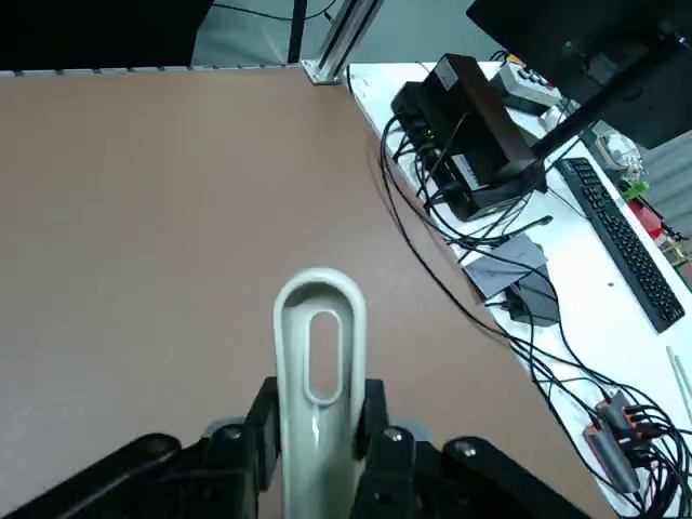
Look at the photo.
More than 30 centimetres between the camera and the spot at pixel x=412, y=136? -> yep
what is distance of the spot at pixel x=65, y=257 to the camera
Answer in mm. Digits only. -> 410
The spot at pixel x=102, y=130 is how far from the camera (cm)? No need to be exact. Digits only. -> 49
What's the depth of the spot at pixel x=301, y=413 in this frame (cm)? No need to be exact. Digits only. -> 15
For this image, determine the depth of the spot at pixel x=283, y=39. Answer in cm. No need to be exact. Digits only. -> 195
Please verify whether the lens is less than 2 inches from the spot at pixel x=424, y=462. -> nope
